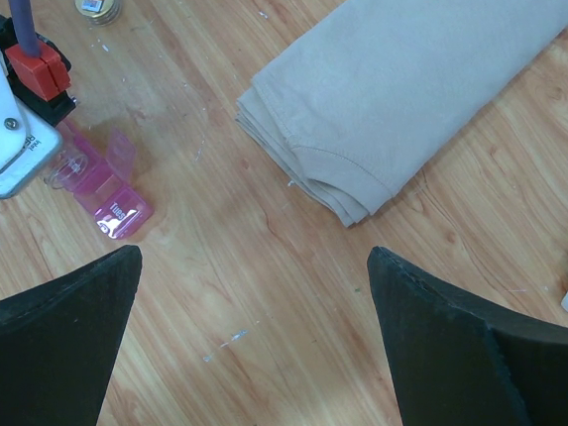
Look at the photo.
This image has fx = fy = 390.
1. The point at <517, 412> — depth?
~6.6 centimetres
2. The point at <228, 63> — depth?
~34.8 centimetres
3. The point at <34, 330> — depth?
~8.3 centimetres
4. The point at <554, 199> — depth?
~32.5 centimetres
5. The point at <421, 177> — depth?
~33.0 centimetres
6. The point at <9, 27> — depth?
~19.4 centimetres
